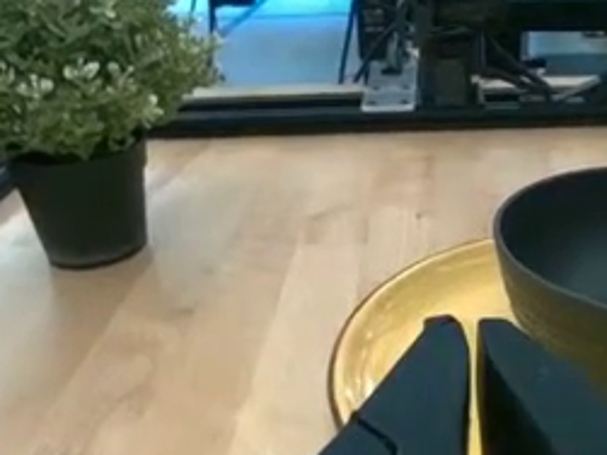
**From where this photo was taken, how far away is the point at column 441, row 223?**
That's 54.7 centimetres.

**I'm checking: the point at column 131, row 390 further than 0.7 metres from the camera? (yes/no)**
No.

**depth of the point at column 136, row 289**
50.6 centimetres.

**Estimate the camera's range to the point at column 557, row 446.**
The depth is 6.6 centimetres.

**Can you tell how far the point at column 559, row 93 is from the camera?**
Approximately 73.4 centimetres.

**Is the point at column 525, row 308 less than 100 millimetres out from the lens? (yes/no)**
No.

